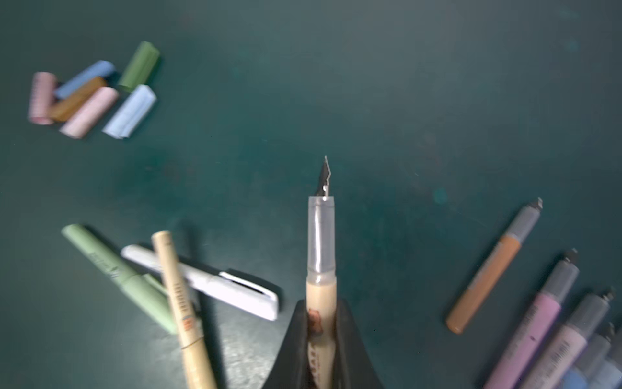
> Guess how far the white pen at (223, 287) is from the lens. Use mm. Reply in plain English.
Seen from the camera, the white pen at (223, 287) lies at a depth of 166 millimeters.
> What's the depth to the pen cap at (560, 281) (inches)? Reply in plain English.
Seen from the camera, the pen cap at (560, 281) lies at a depth of 6.2 inches.
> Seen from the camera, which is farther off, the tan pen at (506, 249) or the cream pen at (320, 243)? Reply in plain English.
Of the pair the tan pen at (506, 249) and the cream pen at (320, 243), the one farther out is the tan pen.
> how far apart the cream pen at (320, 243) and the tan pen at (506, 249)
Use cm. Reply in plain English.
The straight-line distance between the cream pen at (320, 243) and the tan pen at (506, 249) is 16.4 centimeters.
